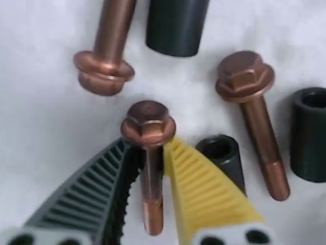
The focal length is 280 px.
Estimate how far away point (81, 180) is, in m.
0.094
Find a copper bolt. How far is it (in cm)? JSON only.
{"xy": [147, 122], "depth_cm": 10.2}
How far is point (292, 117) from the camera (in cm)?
11.1
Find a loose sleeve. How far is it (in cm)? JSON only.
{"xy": [317, 133], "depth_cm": 10.6}
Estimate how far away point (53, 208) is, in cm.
8.3
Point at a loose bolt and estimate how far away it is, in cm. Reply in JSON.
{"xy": [249, 108], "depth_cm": 10.7}
